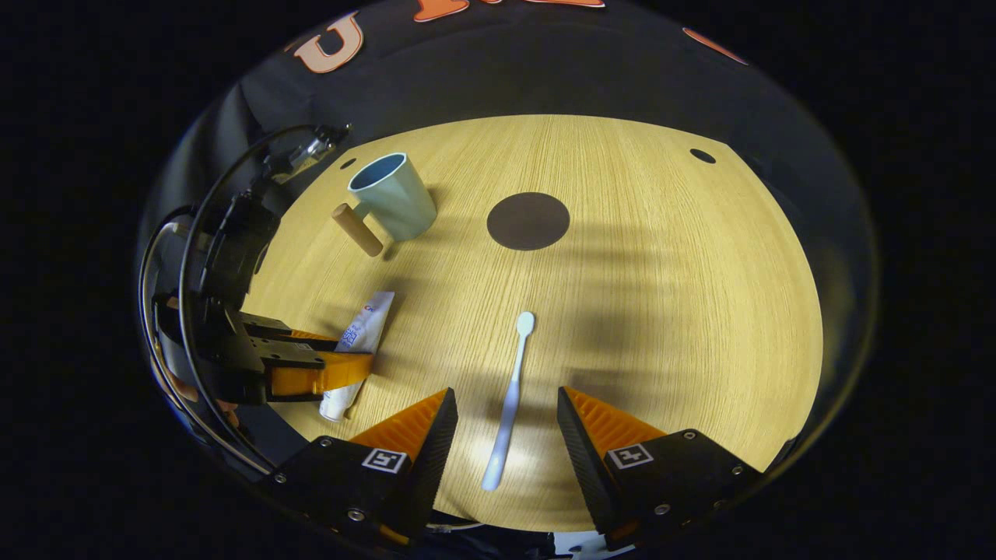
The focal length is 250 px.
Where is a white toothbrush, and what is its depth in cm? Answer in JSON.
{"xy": [524, 325], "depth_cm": 19.1}
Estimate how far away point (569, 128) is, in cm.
35.2
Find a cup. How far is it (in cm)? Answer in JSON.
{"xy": [385, 183], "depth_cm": 19.8}
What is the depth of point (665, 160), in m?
0.270
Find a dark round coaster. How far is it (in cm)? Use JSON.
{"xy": [531, 216], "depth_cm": 24.9}
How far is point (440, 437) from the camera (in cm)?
10.0
